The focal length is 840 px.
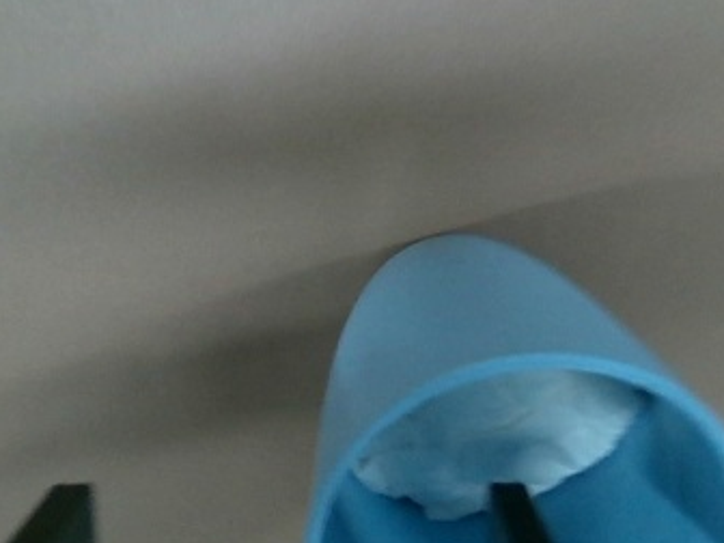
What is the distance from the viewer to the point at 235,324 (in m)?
0.238

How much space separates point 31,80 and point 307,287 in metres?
0.092

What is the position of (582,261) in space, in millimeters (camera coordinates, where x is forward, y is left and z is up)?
(237, -62, 3)

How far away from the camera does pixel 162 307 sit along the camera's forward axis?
235 millimetres

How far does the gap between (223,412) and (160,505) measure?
0.037 metres

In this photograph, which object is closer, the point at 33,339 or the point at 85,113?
the point at 85,113

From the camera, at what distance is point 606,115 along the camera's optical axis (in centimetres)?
22.3

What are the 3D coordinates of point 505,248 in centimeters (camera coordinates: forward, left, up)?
(22.8, -3.9, 0.6)

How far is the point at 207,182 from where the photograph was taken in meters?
0.223

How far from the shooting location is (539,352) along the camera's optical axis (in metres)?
0.147

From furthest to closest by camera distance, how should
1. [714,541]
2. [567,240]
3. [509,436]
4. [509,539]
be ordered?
1. [567,240]
2. [509,436]
3. [714,541]
4. [509,539]

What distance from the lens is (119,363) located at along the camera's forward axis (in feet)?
0.787

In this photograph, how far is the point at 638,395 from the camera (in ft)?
0.673

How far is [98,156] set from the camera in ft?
0.717

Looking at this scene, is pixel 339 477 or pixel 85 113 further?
pixel 85 113

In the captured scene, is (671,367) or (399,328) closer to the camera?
(399,328)

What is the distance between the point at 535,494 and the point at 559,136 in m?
0.094

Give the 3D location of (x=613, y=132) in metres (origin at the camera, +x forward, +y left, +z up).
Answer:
(0.225, -0.068, 0.038)

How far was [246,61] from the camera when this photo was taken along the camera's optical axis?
21.2 cm

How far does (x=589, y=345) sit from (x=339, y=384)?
58 mm

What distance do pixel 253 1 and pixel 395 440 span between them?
116 mm

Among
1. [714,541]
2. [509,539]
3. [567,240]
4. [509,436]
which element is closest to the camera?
[509,539]

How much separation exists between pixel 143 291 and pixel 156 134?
45 millimetres
